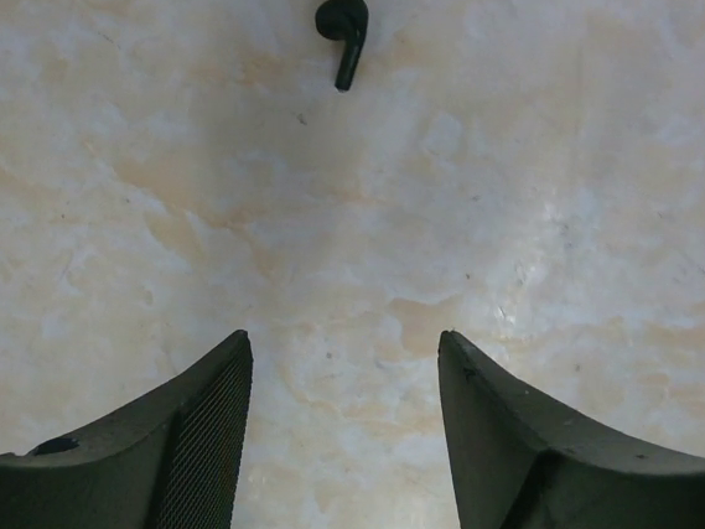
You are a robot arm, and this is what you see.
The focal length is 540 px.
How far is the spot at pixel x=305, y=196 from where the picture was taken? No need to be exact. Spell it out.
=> eight inches
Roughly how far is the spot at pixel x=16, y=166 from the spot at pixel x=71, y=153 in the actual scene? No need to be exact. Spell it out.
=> one inch
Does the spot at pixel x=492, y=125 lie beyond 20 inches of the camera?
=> nope
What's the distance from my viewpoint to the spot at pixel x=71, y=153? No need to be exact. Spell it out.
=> eight inches
